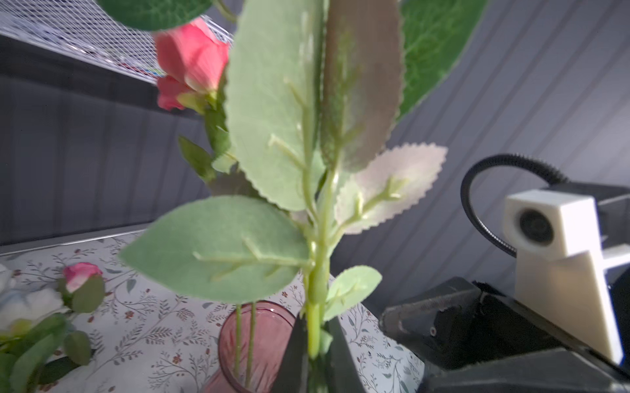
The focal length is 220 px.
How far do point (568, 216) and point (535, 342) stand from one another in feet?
0.24

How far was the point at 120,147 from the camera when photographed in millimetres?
451

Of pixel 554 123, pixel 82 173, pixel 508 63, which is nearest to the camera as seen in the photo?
pixel 82 173

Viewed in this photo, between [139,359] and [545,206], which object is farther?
[139,359]

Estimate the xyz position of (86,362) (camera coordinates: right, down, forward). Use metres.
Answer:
(-0.319, 0.216, 0.306)

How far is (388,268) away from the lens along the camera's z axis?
2.349ft

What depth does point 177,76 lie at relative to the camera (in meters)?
0.18

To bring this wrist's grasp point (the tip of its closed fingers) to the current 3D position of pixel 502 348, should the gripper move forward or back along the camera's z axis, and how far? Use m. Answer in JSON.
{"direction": "forward", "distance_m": 0.056}

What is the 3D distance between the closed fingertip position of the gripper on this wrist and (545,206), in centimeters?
13.6

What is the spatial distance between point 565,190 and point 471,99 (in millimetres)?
564

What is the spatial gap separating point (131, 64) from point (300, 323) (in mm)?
406

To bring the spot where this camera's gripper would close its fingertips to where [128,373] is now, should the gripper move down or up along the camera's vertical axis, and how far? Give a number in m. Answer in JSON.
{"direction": "down", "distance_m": 0.194}

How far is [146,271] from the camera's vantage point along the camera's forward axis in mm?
66

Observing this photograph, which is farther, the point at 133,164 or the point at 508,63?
the point at 508,63

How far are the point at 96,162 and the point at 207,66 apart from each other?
0.42 m

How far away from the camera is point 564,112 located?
0.49 meters

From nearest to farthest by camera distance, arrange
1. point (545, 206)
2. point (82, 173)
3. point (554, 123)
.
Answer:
point (545, 206), point (82, 173), point (554, 123)

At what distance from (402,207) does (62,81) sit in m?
0.53

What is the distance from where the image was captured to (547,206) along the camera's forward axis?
11.9 cm

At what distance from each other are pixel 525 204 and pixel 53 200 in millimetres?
683

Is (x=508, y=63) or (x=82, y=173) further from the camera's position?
(x=508, y=63)

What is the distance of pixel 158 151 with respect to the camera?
51.3 centimetres

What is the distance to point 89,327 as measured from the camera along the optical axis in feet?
1.14

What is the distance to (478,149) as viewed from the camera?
0.57 meters

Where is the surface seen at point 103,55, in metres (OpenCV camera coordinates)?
(-0.275, -0.172, 0.286)

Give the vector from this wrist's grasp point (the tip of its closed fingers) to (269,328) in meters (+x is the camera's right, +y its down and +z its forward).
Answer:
(-0.056, 0.102, 0.179)

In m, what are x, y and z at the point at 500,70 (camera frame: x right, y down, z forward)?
(0.450, -0.288, 0.536)
